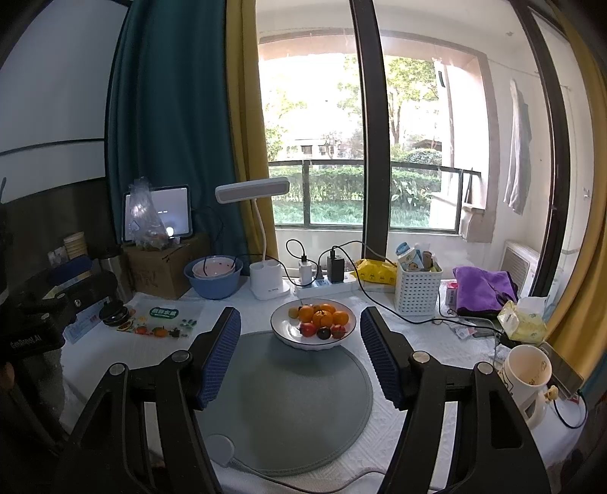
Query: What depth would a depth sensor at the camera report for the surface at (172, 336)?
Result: 17.3 in.
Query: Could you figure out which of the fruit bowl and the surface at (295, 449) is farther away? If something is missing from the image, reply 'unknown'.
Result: The fruit bowl.
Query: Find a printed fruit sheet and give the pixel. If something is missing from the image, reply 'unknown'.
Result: (159, 323)
